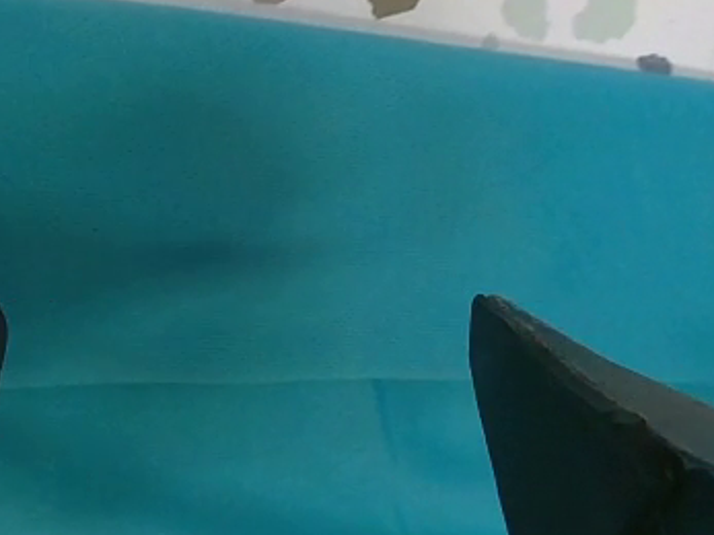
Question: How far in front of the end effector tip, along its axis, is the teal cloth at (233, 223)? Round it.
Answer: 1 inch.

